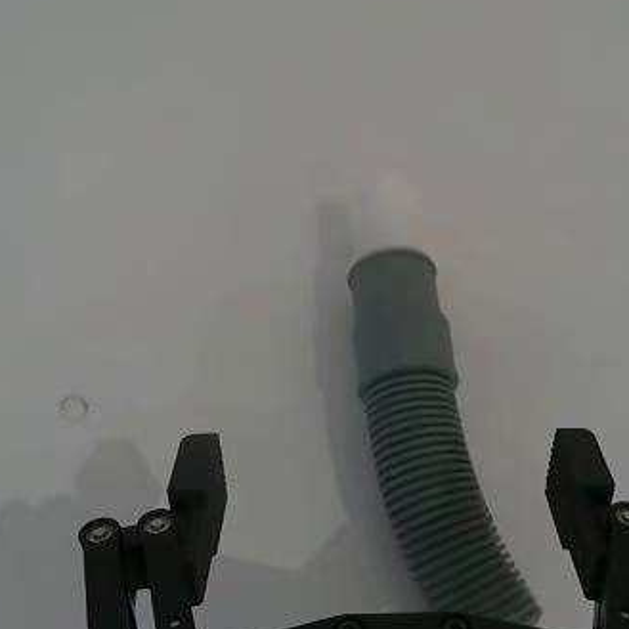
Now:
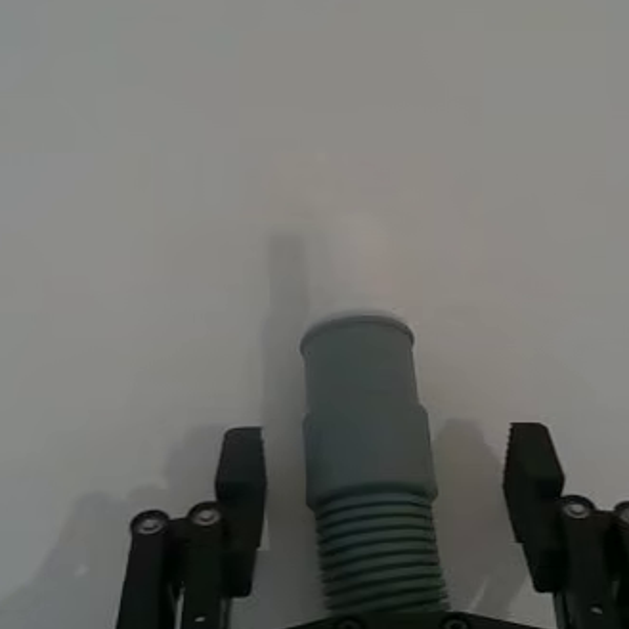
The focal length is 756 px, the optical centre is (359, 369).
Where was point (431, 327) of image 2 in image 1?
[448, 272]
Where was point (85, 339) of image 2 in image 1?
[175, 280]
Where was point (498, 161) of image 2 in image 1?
[498, 146]
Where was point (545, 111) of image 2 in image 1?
[536, 107]
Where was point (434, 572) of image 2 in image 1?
[458, 425]
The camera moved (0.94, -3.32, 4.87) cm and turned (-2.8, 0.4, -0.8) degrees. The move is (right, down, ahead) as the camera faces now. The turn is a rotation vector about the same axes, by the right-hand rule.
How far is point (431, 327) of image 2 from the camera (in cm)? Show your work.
Match in image 1: (448, 272)
Lens distortion: small
Without the rotation = (448, 272) rotated by (2.8, -0.4, 0.8) degrees = (445, 236)
Shift in y = 236 - 327 = -91 px
Pixels from centre = 236 - 369 = -133 px
Depth = (focal length * move down - pixels from centre * move ahead) / shift = (756 * (-3.32) - (-133) * 4.87) / (-91) = (-2509.92 - (-647.71)) / (-91) = -1862.21 / (-91) = 20.5 cm
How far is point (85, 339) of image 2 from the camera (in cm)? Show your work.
Match in image 1: (175, 280)
Lens distortion: small
Without the rotation = (175, 280) rotated by (2.8, -0.4, 0.8) degrees = (170, 239)
Shift in y = 239 - 339 = -100 px
Pixels from centre = 239 - 369 = -130 px
Depth = (focal length * move down - pixels from centre * move ahead) / shift = (756 * (-3.32) - (-130) * 4.87) / (-100) = (-2509.92 - (-633.1)) / (-100) = -1876.82 / (-100) = 18.8 cm
